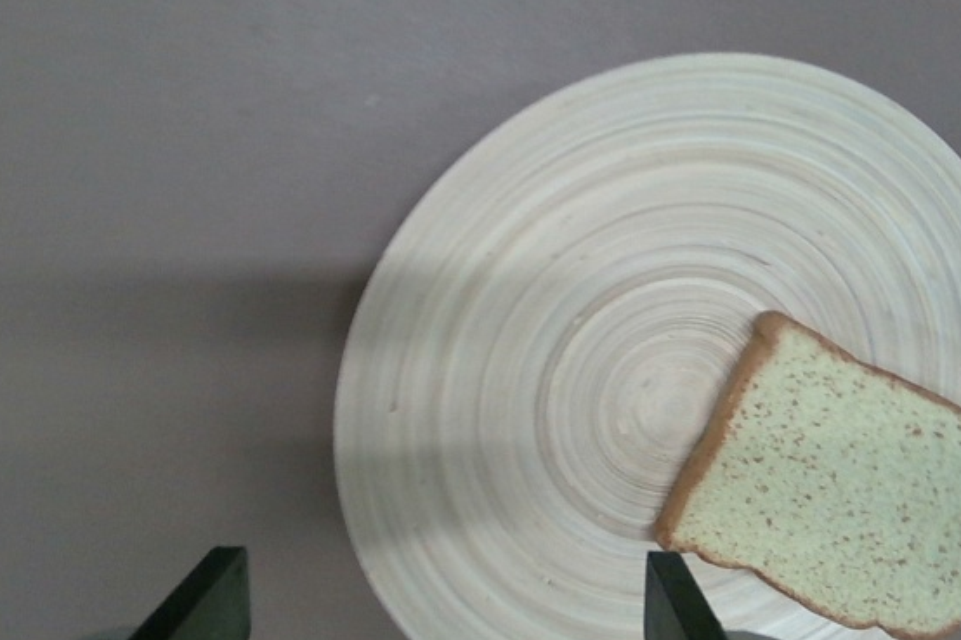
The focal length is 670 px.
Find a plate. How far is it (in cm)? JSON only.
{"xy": [550, 326], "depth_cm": 28.7}
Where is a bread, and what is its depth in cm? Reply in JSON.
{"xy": [836, 479], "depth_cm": 28.8}
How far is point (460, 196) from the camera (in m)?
0.249
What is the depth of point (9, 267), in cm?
26.9
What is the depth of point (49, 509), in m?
0.290
